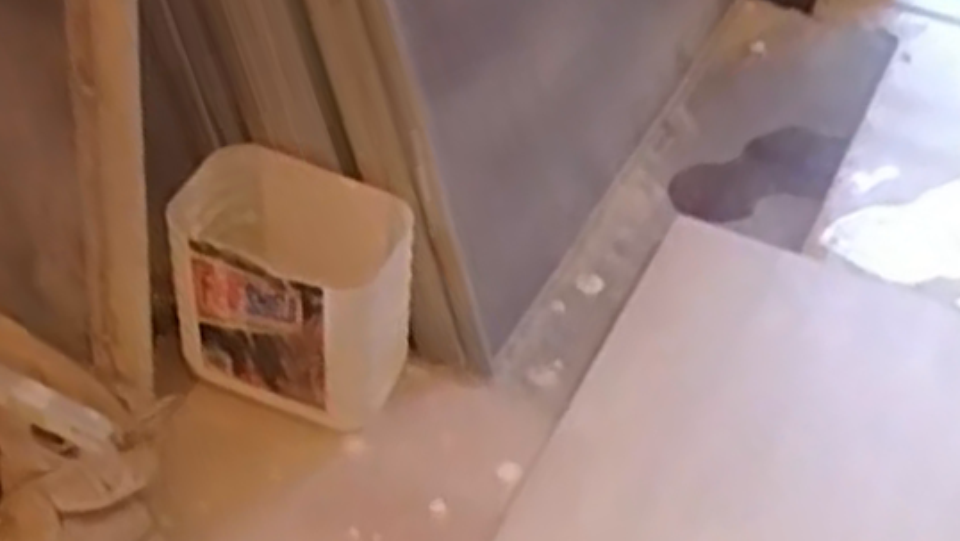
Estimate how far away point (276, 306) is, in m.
0.988
